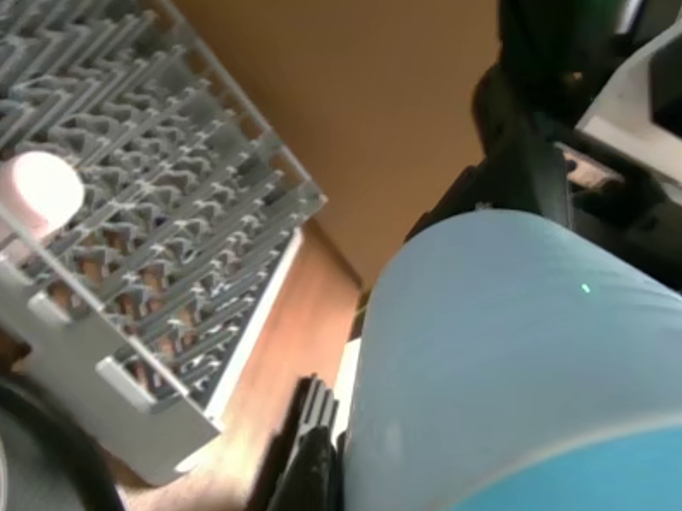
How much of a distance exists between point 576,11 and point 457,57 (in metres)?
0.617

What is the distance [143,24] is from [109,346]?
0.506m

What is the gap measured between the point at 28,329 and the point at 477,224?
0.420m

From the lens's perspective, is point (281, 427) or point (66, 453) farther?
point (281, 427)

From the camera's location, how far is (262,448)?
0.634 m

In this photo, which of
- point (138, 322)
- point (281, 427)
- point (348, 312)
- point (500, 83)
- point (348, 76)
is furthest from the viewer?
point (348, 312)

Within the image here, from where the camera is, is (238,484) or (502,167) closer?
(502,167)

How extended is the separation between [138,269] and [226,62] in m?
0.402

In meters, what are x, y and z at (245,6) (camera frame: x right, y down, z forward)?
(-0.139, -0.365, 0.818)

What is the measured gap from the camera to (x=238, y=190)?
2.631ft

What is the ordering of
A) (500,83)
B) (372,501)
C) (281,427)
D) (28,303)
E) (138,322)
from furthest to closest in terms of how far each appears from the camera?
(281,427) → (138,322) → (28,303) → (500,83) → (372,501)

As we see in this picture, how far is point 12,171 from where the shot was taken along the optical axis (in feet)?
1.368

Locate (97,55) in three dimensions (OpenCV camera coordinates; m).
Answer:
(-0.308, -0.253, 0.710)

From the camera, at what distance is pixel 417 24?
2.605 ft

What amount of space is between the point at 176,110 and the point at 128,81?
76 mm

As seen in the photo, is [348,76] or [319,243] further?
[319,243]

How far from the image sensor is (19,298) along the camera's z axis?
42.4 cm

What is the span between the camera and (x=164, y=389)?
45.5 centimetres

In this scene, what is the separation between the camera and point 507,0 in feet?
0.814

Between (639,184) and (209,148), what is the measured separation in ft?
2.235

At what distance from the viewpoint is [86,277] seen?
53.4cm

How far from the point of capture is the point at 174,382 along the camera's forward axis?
444 mm

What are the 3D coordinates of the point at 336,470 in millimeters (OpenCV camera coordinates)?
(-1, 30, 77)
